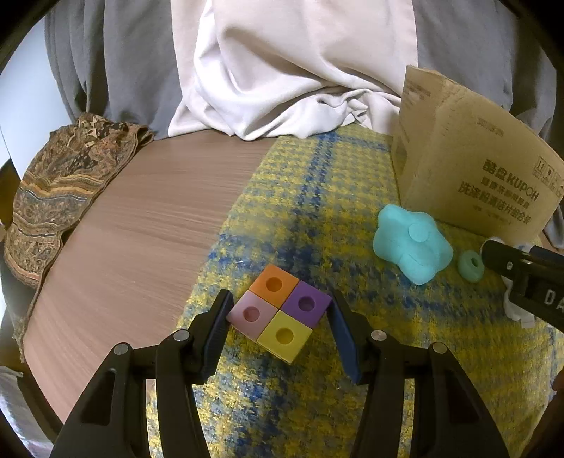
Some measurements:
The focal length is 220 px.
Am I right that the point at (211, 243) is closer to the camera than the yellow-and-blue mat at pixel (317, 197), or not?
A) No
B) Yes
B
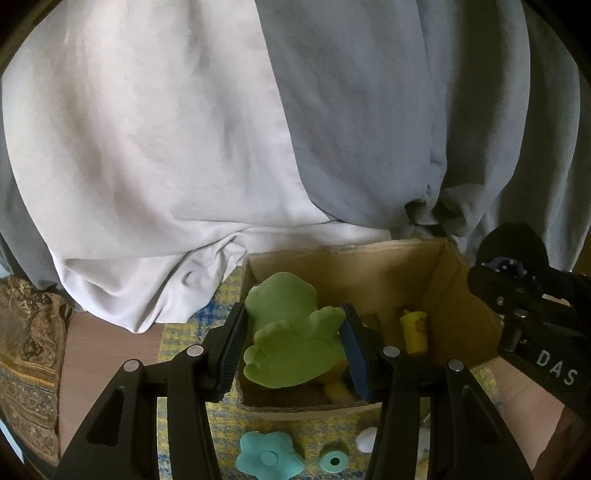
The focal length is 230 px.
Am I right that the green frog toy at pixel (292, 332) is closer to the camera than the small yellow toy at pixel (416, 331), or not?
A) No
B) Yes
B
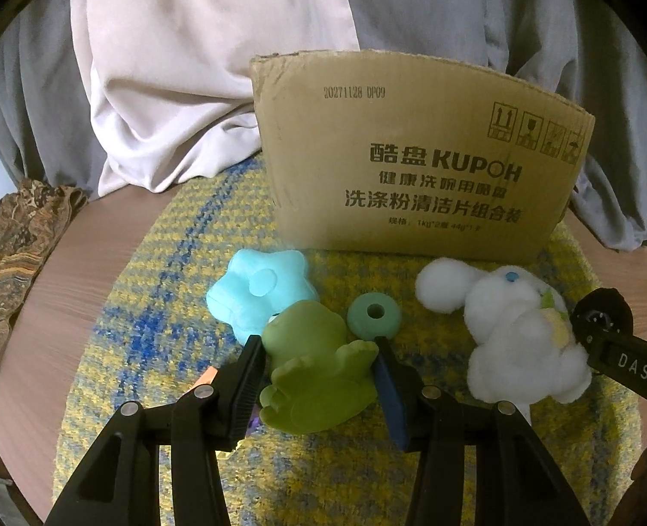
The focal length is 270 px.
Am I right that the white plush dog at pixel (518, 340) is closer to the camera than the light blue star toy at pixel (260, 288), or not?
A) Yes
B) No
A
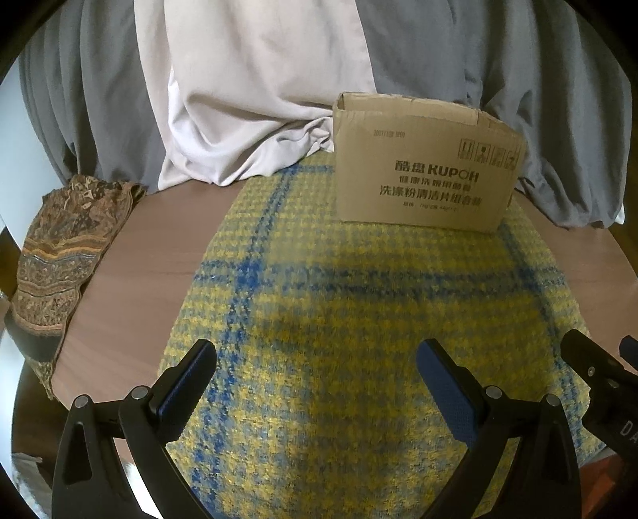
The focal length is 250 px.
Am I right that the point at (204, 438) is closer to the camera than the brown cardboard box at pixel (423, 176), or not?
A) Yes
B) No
A
